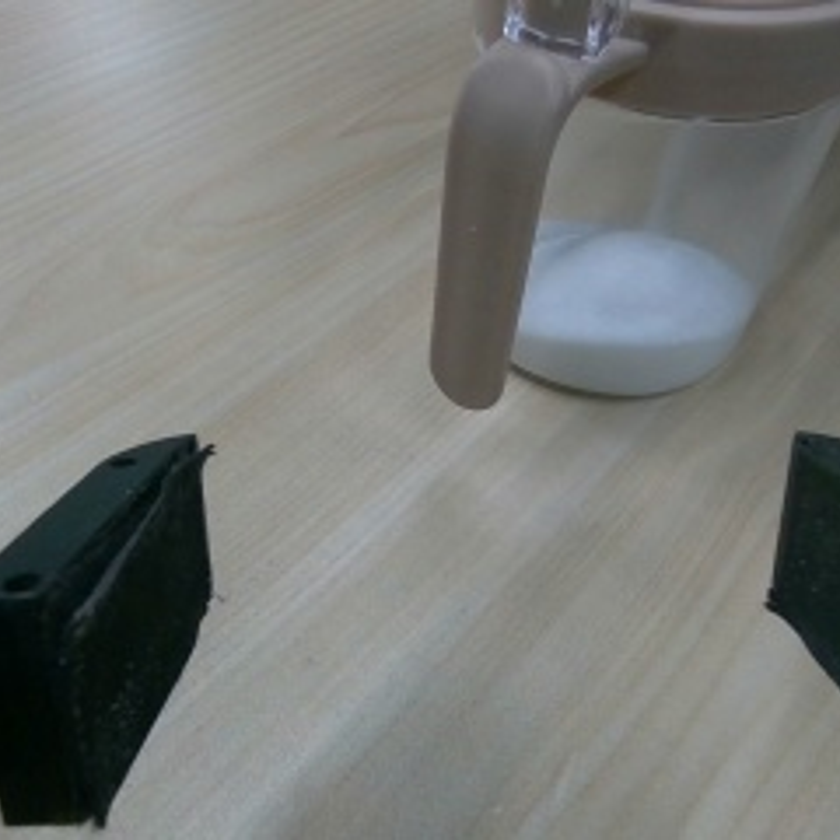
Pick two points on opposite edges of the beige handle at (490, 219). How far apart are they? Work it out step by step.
Real span ≈ 6.1 cm
Edge pixels: (430, 361), (560, 59)
Apparent span = √((560 - 430)² + (361 - 59)²) = 329 px
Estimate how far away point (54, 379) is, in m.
0.19
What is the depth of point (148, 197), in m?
0.24
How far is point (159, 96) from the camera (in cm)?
28.5
